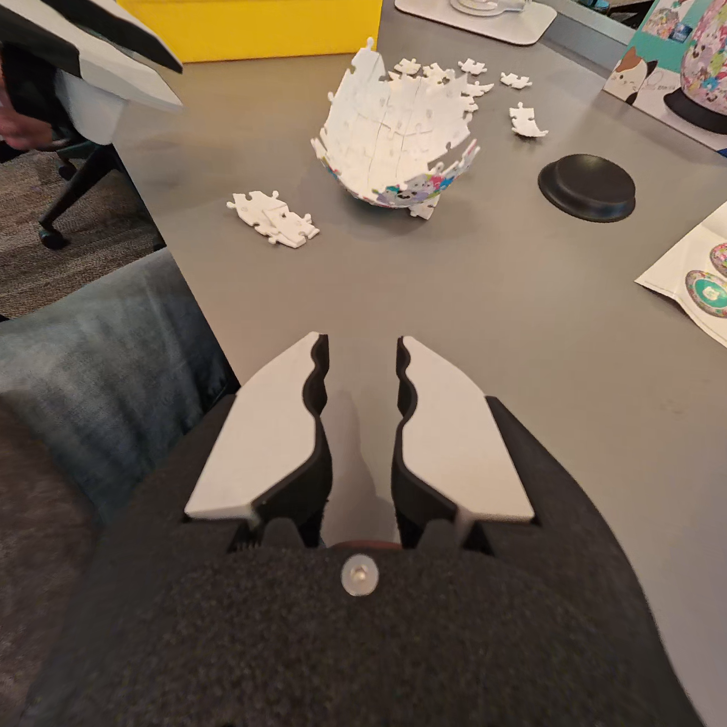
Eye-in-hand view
In the real scene, pixel 669,432 and pixel 694,614 are separated by 96 millimeters, point to point.
The photo places pixel 78,267 at a depth of 1061 millimeters.
Of pixel 694,614 and pixel 669,432, the one nearer the lens is pixel 694,614.
Along the camera's viewing axis, pixel 394,281 is 237 millimeters out.
Straight-line distance, pixel 721,192 to pixel 78,267: 1556 millimeters.
Pixel 410,379 sits 99 millimeters from the camera.
Looking through the camera, pixel 636,543 is about 164 millimeters away.
The range from the camera to pixel 721,192 is 306 millimeters.
